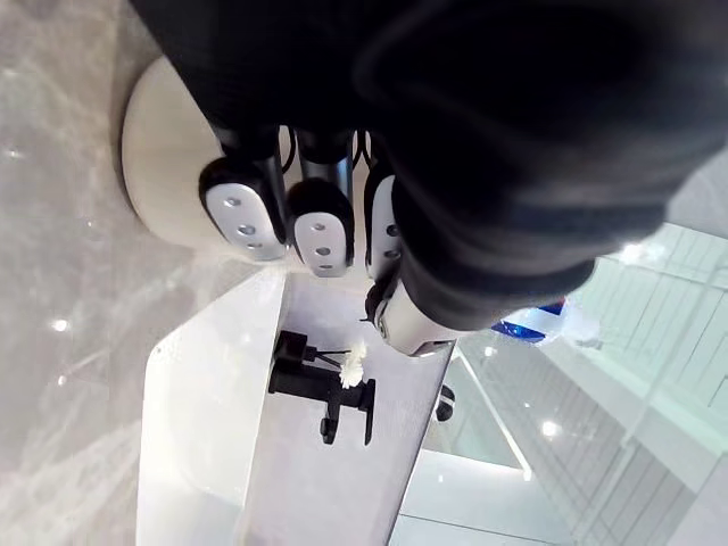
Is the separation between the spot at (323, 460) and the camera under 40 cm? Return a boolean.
False
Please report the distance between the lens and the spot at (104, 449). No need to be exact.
14 cm.
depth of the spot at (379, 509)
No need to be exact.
71 cm.
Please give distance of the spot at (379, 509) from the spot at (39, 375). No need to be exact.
76 cm.
